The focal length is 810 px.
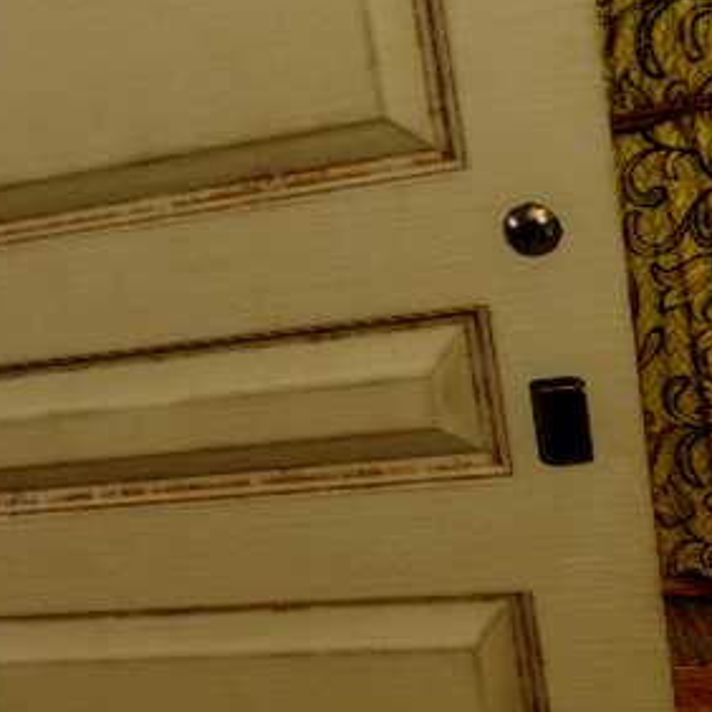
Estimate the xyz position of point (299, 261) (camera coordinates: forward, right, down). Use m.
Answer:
(0.91, -0.07, -0.11)

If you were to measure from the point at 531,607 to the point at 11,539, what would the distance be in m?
0.66

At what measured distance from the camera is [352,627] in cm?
113

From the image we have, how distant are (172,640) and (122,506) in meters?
0.21

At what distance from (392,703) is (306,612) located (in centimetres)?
15

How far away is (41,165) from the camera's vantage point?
0.86 metres

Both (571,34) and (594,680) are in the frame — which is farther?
(594,680)

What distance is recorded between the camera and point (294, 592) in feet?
3.61

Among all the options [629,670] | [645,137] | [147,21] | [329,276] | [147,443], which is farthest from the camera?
[645,137]

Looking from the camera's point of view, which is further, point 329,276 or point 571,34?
point 329,276

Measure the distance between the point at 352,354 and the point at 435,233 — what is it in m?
0.18

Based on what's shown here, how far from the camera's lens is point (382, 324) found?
96 cm

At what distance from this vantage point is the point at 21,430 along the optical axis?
1014 mm

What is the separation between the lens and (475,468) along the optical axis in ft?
3.38

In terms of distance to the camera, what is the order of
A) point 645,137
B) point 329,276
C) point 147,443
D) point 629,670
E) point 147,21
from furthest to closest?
point 645,137 > point 629,670 > point 147,443 > point 329,276 > point 147,21

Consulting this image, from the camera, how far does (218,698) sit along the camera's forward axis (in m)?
1.18

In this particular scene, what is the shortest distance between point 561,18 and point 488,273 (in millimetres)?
274

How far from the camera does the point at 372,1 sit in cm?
79

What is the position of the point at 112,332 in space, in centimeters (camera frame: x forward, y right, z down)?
(95, -29, -3)

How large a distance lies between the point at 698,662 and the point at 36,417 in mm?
1567

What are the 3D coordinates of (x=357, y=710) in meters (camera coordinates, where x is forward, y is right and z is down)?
(1.17, -0.01, 0.44)

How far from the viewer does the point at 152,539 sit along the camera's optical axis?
3.53ft

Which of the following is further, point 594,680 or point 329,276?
point 594,680
